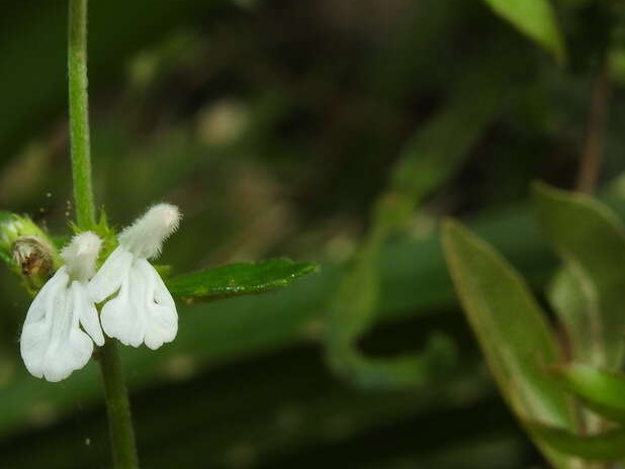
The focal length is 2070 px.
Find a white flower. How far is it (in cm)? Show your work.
Pixel: (64, 314)
Endpoints: (47, 378), (88, 231)
Apparent size = sqrt((88 - 47)^2 + (378 - 231)^2) = 153 px
True size ≈ 1.4 cm
Distance = focal length * true size / apparent size = 2070 * 1.4 / 153 = 18.9 cm
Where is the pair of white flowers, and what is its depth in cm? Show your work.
Pixel: (89, 287)
Endpoints: (27, 367), (178, 219)
Apparent size = sqrt((178 - 27)^2 + (367 - 219)^2) = 211 px
True size ≈ 1.9 cm
Distance = focal length * true size / apparent size = 2070 * 1.9 / 211 = 18.6 cm
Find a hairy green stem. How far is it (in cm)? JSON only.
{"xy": [119, 401], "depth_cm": 19.0}
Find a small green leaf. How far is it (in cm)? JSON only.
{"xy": [510, 337], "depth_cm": 24.1}
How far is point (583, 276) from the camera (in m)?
0.251
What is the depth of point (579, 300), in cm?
25.1
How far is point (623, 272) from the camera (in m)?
0.247
